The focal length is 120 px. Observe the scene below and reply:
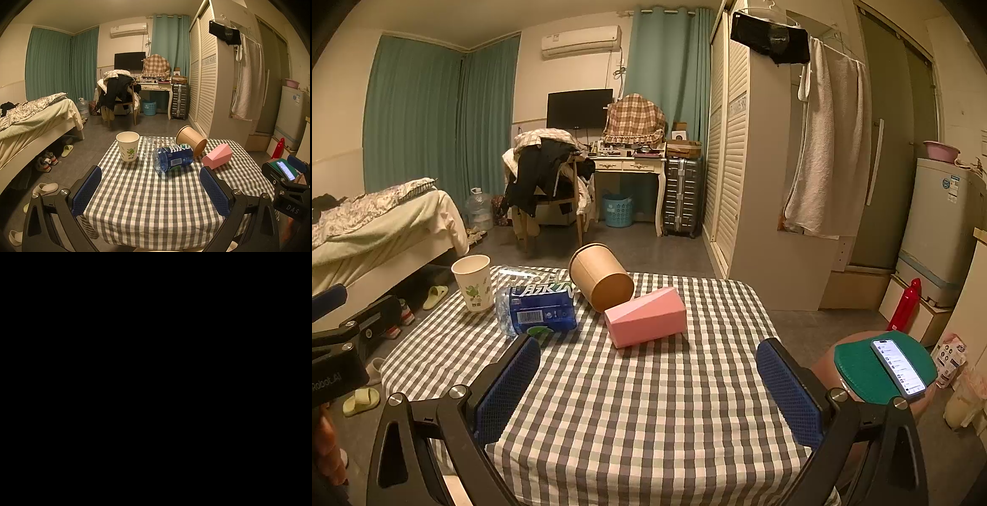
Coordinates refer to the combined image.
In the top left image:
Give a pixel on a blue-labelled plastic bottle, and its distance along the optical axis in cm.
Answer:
(172,159), 30.6 cm

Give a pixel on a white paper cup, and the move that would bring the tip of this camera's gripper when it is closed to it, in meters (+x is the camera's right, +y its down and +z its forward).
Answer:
(128, 148), offset (-0.066, 0.013, 0.212)

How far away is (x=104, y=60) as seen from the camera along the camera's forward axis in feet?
7.925

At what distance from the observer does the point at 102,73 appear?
256.7 cm

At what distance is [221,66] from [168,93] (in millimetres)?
1530

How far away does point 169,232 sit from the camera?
0.169 metres

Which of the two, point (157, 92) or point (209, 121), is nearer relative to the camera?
point (209, 121)

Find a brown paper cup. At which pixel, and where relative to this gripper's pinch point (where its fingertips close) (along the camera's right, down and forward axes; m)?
(190, 140), offset (0.138, -0.009, 0.261)

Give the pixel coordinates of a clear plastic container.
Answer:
(157, 143)

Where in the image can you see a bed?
[29,124]

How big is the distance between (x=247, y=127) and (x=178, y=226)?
148.7 cm

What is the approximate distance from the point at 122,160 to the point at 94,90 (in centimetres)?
302.2

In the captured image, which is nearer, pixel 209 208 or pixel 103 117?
pixel 209 208

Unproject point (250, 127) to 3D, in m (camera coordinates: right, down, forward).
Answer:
(1.247, -0.066, 1.102)

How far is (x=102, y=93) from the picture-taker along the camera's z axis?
5.327ft

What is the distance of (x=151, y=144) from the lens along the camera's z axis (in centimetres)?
47.1

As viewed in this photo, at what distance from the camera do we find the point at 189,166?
35.0 centimetres

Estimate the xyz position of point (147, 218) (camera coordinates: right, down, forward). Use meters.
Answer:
(-0.008, 0.175, 0.197)

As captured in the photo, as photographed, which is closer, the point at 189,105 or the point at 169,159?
the point at 169,159

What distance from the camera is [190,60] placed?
208.4cm

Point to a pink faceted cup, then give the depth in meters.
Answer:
(218, 156), 0.310 meters

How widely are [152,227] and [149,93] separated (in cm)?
261.1

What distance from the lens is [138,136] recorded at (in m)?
0.369
